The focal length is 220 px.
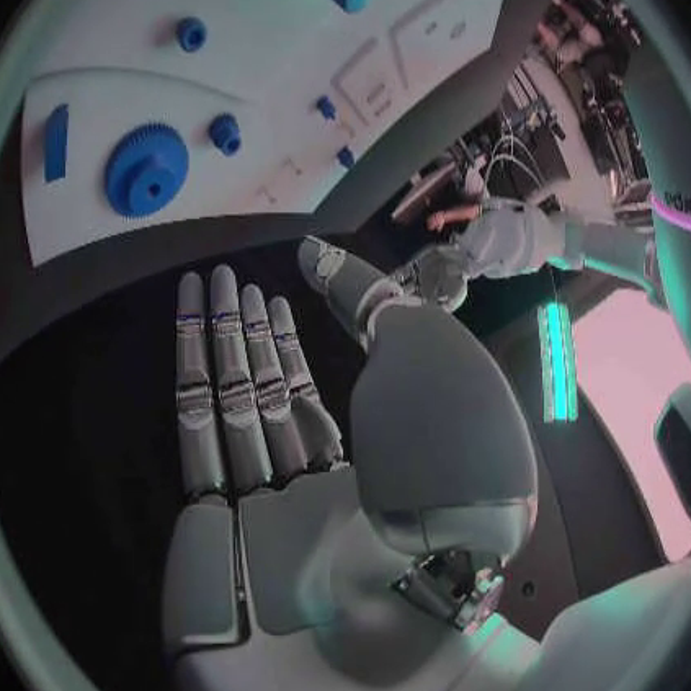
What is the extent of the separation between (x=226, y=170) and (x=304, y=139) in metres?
0.09

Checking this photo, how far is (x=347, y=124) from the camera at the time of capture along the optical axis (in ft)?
0.72

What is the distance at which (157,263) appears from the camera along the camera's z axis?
7.59 inches

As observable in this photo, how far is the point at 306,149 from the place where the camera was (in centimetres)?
21.8

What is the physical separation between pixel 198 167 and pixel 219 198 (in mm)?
52

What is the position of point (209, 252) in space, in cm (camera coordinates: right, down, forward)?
(-18.9, -10.3, 26.3)

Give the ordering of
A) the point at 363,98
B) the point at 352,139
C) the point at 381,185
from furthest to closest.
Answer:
the point at 381,185 → the point at 352,139 → the point at 363,98

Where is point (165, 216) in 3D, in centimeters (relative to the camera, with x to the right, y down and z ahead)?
(-16.3, -9.2, 14.7)

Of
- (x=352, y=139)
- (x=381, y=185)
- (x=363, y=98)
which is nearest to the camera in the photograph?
(x=363, y=98)

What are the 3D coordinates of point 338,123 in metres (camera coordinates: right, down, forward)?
(-0.009, -0.210, 0.210)

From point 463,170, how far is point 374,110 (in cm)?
149.0

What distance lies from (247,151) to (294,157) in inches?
2.82

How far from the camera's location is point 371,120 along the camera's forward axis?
22.9 cm

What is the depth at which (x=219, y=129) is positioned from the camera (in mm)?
114

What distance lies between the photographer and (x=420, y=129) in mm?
338

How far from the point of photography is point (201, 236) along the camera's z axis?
0.729 feet

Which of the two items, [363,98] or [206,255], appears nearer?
[363,98]

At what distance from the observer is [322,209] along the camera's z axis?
16.49 inches

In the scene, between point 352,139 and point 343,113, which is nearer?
point 343,113

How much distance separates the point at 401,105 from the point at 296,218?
23.4cm

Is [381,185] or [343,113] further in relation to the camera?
[381,185]

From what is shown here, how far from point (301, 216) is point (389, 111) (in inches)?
8.37

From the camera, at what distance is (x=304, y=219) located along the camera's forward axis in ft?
1.31
